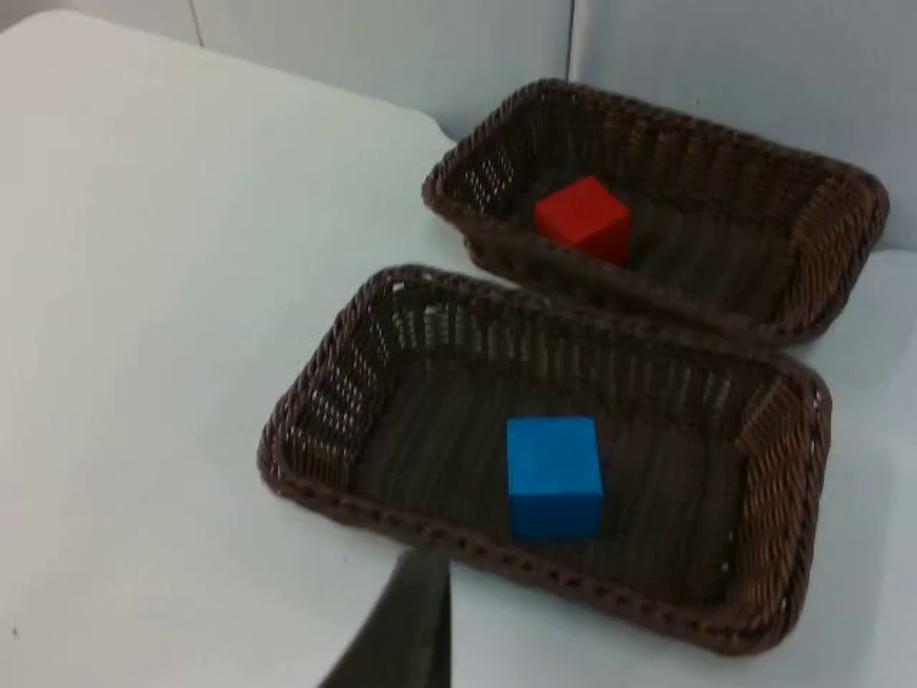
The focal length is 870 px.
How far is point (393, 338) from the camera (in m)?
0.582
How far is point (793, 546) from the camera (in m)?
0.434
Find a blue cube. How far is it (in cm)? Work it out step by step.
Position in the image: (555, 476)
Endpoints: (555, 416), (555, 539)
Apparent span = 539 - 416 = 123 px
Real span ≈ 7.0 cm
Depth = focal length · real span / apparent span = 870 · 7.0 / 123 = 49.5 cm
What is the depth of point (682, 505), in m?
0.511
